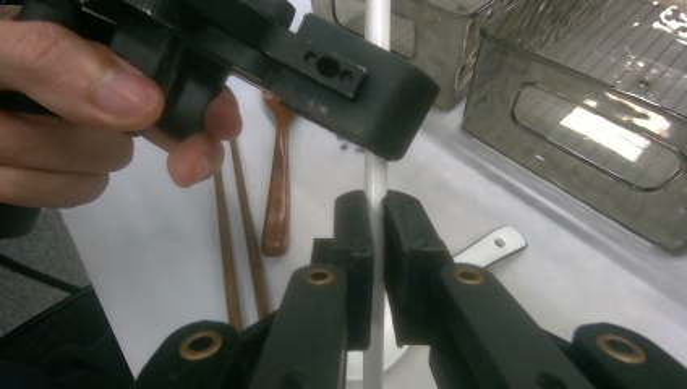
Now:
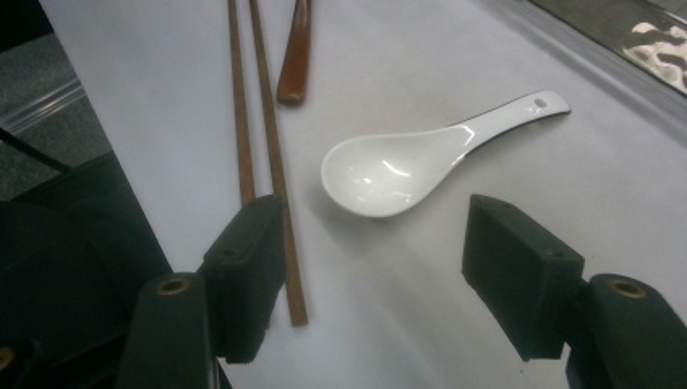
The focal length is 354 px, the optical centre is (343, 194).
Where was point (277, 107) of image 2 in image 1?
[263, 257]
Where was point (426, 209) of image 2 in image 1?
[410, 357]
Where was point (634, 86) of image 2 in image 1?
[577, 214]
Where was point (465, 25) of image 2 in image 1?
[426, 163]
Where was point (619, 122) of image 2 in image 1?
[571, 250]
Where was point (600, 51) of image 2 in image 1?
[543, 182]
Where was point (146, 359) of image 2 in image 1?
on the gripper
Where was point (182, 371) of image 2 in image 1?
on the gripper
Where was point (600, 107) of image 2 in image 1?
[552, 237]
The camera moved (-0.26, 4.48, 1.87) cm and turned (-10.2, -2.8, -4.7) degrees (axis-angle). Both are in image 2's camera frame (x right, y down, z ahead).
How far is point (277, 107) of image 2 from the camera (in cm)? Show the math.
Same point in image 1: (263, 257)
Lens distortion: small
Corrected for the turn = (263, 257) rotated by (10.2, 2.8, 4.7) degrees = (280, 187)
Shift in y = 187 − 107 = 80 px
Pixels from centre = 187 − 194 = -7 px
Depth = (focal length × move down − pixels from centre × move ahead) / shift = (354 × 4.48 − (-7) × 1.87) / 80 = (1585.92 − (-13.09)) / 80 = 1599.01 / 80 = 20.0 cm
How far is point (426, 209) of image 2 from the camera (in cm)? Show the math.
Same point in image 1: (410, 357)
Lens distortion: small
Corrected for the turn = (410, 357) rotated by (10.2, 2.8, 4.7) degrees = (413, 292)
Shift in y = 292 − 209 = 83 px
Pixels from centre = 292 − 194 = 98 px
Depth = (focal length × move down − pixels from centre × move ahead) / shift = (354 × 4.48 − 98 × 1.87) / 83 = (1585.92 − 183.26) / 83 = 1402.66 / 83 = 16.9 cm
